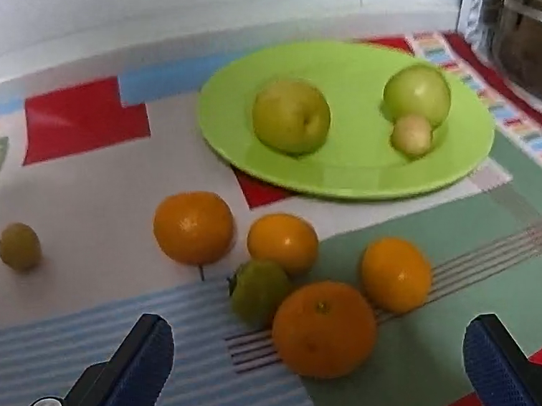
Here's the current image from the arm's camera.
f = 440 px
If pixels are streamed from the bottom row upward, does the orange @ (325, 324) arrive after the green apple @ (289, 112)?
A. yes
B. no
B. no
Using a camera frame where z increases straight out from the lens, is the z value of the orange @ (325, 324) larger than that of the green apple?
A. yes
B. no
B. no
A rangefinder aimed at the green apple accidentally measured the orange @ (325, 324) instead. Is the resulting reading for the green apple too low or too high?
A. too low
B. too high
A. too low
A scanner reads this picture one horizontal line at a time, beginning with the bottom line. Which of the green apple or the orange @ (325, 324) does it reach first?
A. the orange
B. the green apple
A. the orange
